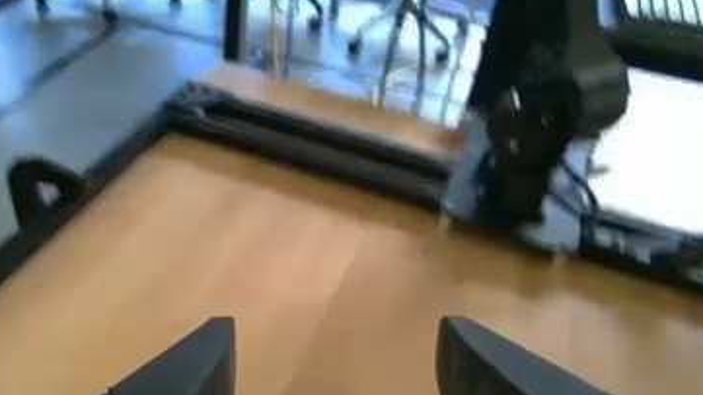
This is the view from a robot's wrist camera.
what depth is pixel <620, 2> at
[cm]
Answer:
Around 99.2 centimeters
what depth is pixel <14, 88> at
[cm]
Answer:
Around 248.0 centimeters
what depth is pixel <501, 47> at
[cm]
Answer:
Around 99.9 centimeters
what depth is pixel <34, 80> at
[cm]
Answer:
Around 254.8 centimeters
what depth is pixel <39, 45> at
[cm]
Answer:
Around 281.1 centimeters
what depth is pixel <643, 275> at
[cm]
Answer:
Around 60.7 centimeters
